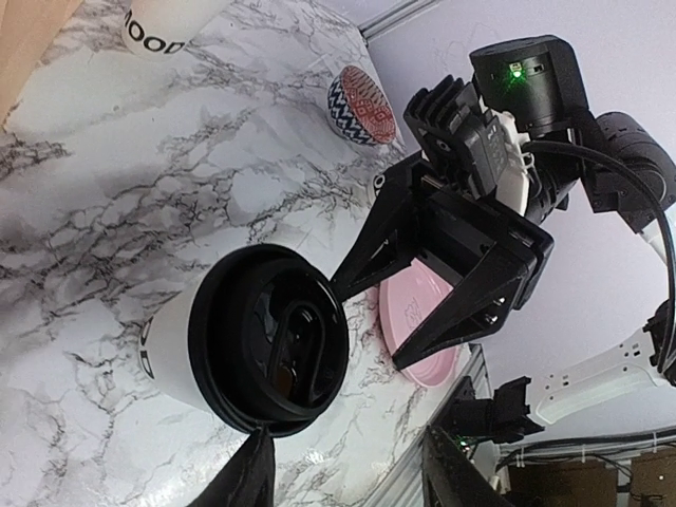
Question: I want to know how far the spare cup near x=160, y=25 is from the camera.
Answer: 21.3 centimetres

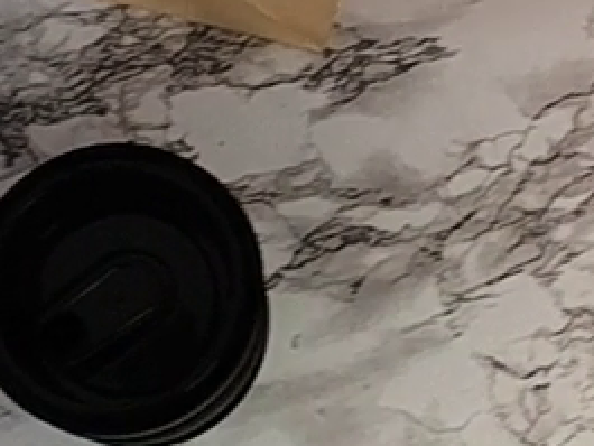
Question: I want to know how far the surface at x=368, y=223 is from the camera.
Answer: 29.7 centimetres

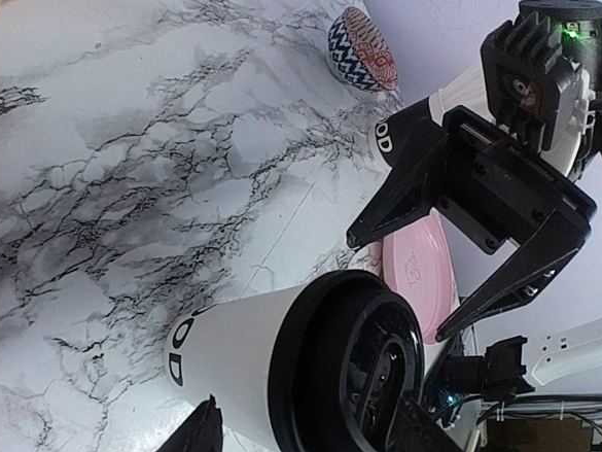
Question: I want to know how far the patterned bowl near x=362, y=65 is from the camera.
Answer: 34.5 centimetres

